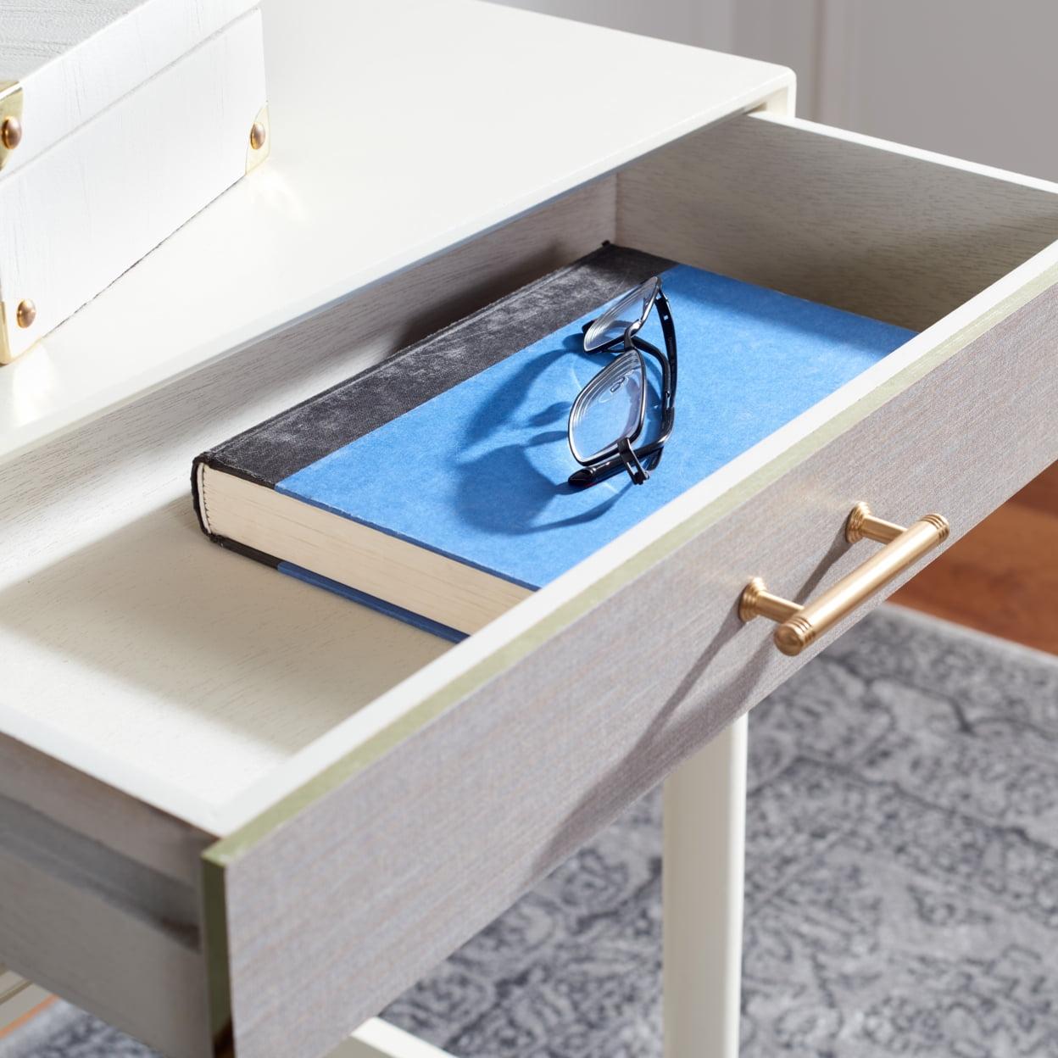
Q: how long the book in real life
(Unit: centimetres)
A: 25.8 cm
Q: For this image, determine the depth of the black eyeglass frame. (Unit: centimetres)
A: 93.4 cm
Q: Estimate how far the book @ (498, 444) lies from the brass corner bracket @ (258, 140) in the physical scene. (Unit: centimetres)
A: 14.1 cm
